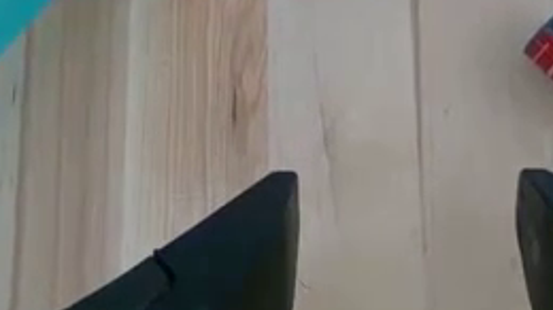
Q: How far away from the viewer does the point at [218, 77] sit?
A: 21.0 cm
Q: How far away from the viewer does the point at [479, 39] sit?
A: 19.6 cm
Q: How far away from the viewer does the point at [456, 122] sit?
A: 19.5 cm
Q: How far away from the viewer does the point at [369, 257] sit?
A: 19.5 cm
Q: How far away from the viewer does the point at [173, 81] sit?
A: 21.3 cm
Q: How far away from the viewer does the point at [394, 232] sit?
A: 19.5 cm
